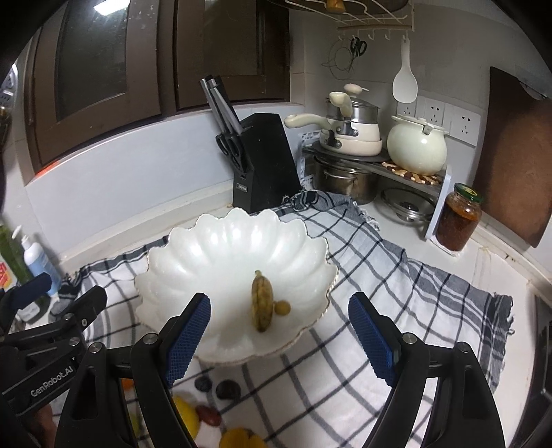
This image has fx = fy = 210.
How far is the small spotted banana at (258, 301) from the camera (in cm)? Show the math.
Real size ≈ 3.0 cm
Endpoints: (251, 301), (273, 301)
Size in pixels = 273 − 251 = 22 px
Distance from the camera = focal length × real size ÷ size in pixels = 210 × 3.0 ÷ 22 = 28.6 cm
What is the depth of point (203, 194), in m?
0.505
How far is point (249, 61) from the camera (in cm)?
44.5
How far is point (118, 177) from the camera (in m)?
0.350
